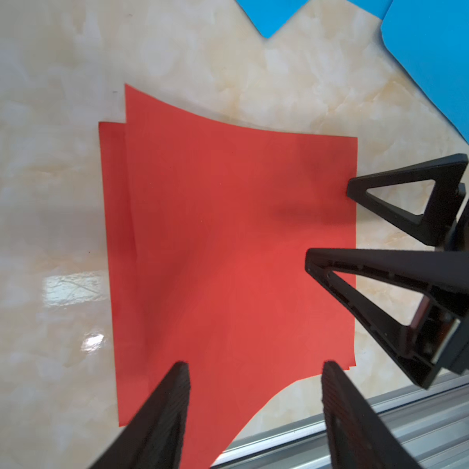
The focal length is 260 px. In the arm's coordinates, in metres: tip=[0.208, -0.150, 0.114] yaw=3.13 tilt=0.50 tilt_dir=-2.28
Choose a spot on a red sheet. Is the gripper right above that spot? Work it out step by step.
Red sheet: at (238, 197)
Going straight down, the gripper lands at: (211, 289)
Gap right in the image: about 0.020 m
Gap up in the image: about 0.062 m
Image right, in the arm's axes = (cos(yaw), sin(yaw)) = (cos(3.13), sin(3.13)) = (-1.000, 0.012)
Image up, in the arm's axes = (-sin(yaw), cos(yaw)) = (-0.012, -1.000)
Move = gap right * image right + gap up * image up = 0.020 * (-1.000, 0.012) + 0.062 * (-0.012, -1.000) = (-0.021, -0.062) m
Goal = tip + move = (0.208, -0.150) + (-0.021, -0.062) = (0.187, -0.212) m
Distance to move = sqrt((-0.021)^2 + (-0.062)^2) = 0.065 m
Lined up (within 0.02 m)? 0.065 >= 0.02, so no
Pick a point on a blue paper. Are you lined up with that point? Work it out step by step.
Blue paper: at (434, 33)
Going straight down, the gripper lands at: (211, 289)
Gap right in the image: about 0.203 m
Gap up in the image: about 0.200 m
Image right, in the arm's axes = (cos(yaw), sin(yaw)) = (cos(3.13), sin(3.13)) = (-1.000, 0.012)
Image up, in the arm's axes = (-sin(yaw), cos(yaw)) = (-0.012, -1.000)
Move = gap right * image right + gap up * image up = 0.203 * (-1.000, 0.012) + 0.200 * (-0.012, -1.000) = (-0.205, -0.198) m
Goal = tip + move = (0.208, -0.150) + (-0.205, -0.198) = (0.003, -0.348) m
Distance to move = sqrt((-0.205)^2 + (-0.198)^2) = 0.285 m
Lined up (within 0.02 m)? 0.285 >= 0.02, so no
